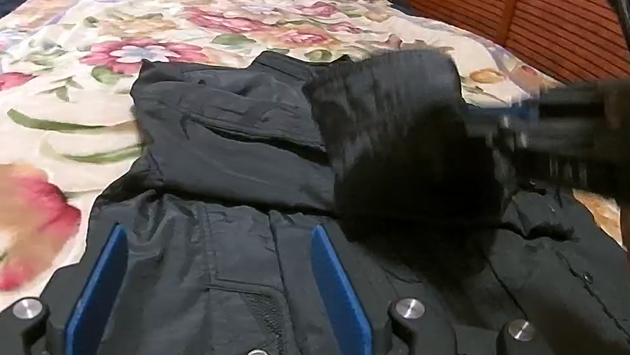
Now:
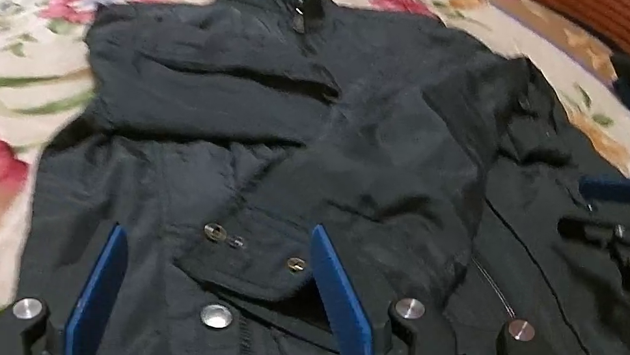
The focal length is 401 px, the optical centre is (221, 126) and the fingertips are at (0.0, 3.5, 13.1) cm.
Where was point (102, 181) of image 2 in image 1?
[154, 235]
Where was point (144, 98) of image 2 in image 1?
[191, 160]
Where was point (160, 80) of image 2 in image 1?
[205, 143]
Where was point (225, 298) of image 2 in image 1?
[264, 343]
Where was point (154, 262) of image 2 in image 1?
[201, 311]
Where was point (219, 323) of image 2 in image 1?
out of view
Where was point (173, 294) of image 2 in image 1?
[218, 340]
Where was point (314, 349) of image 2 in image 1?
out of view
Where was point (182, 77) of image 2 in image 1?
[225, 142]
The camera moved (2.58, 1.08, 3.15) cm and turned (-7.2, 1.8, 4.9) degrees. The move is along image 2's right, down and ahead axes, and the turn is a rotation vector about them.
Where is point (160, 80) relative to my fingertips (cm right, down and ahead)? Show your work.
Same point in image 1: (205, 143)
Lens distortion: small
Corrected for the turn = (205, 143) rotated by (7.2, -1.8, -4.9) degrees = (192, 94)
Shift in x = 192 - 160 = 32 px
Pixels from centre = 192 - 221 = -29 px
Depth = (focal length * move right - pixels from centre * move ahead) / shift = (401 * 2.58 - (-29) * 3.15) / 32 = (1034.58 - (-91.35)) / 32 = 1125.93 / 32 = 35.2 cm
Right of the camera = (x - centre x) * depth / focal length = (160 - 221) * 35.2 / 401 = -5.4 cm
Down from the camera = (y - centre y) * depth / focal length = (80 - 126) * 35.2 / 401 = -4.0 cm
Offset = (right, down, depth) - fingertips = (-5.4, -4.0, 35.2) - (0.0, 3.5, 13.1) = (-5.4, -7.5, 22.1) cm
Between the fingers? no
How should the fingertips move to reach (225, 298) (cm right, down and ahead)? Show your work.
Same point in image 1: (264, 343)
Lens distortion: too large to triangulate
Depth: about 18.9 cm
Right of the camera: about 0.2 cm
Down from the camera: about 8.6 cm
Offset = (right, down, depth) - fingertips = (0.2, 8.6, 18.9) - (0.0, 3.5, 13.1) = (0.2, 5.1, 5.8) cm
Between the fingers? no
